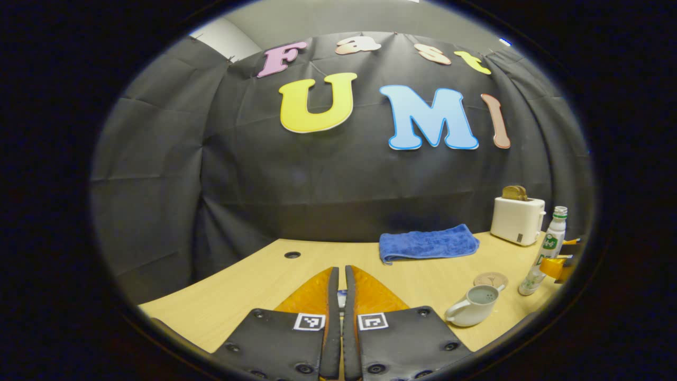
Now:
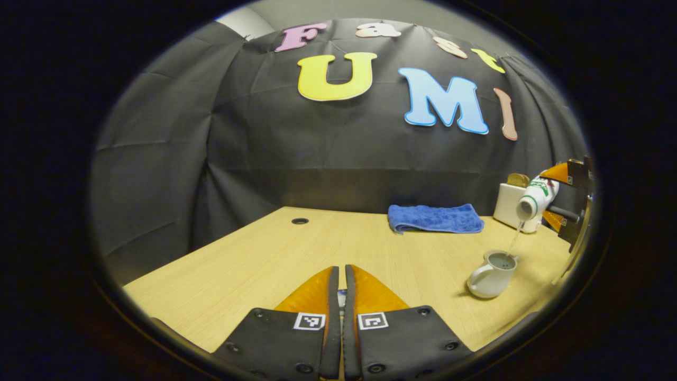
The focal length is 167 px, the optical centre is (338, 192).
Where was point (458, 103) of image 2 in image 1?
[444, 119]
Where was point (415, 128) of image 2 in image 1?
[401, 153]
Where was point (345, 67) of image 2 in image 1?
[325, 93]
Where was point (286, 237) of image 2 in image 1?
[280, 269]
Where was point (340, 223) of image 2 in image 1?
[331, 256]
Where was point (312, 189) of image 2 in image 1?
[303, 222]
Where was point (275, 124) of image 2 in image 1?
[262, 159]
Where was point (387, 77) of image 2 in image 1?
[369, 99]
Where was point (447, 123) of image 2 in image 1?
[434, 143]
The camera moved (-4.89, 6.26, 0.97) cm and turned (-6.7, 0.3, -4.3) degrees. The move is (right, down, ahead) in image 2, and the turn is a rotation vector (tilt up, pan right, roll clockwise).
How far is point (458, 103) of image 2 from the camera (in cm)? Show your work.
Match in image 1: (444, 119)
Lens distortion: too large to triangulate
Depth by eye ≈ 47.3 cm
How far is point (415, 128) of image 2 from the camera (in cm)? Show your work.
Match in image 1: (401, 153)
Lens distortion: too large to triangulate
Depth by eye ≈ 55.0 cm
